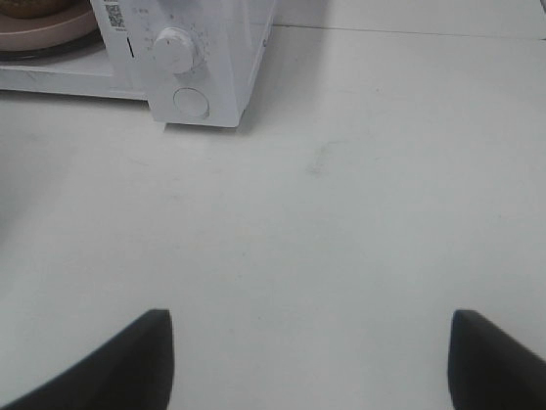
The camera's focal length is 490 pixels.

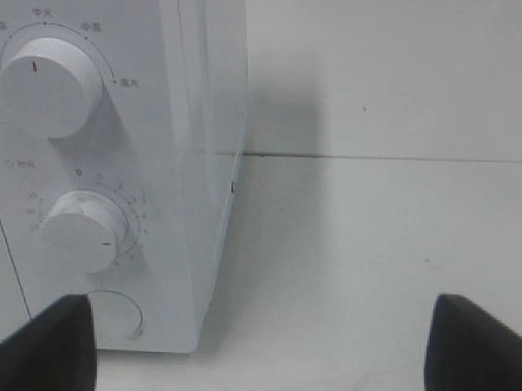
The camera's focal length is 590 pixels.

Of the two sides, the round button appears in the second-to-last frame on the left.
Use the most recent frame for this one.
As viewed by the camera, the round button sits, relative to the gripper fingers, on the left.
